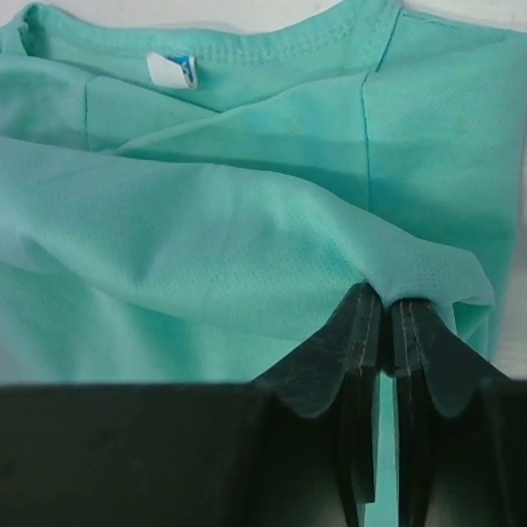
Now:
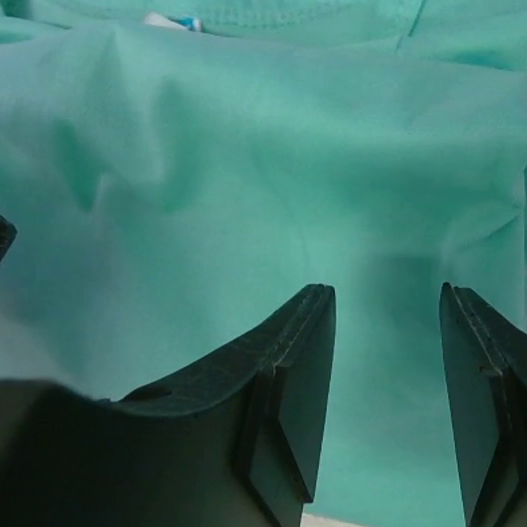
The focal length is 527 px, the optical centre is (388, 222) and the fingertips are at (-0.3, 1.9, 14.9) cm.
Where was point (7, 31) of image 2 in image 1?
[28, 69]
